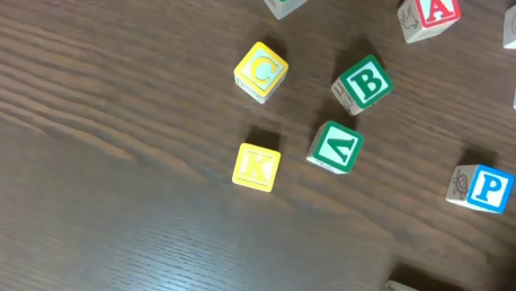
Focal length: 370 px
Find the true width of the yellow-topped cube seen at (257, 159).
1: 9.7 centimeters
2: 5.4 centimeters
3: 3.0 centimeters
3

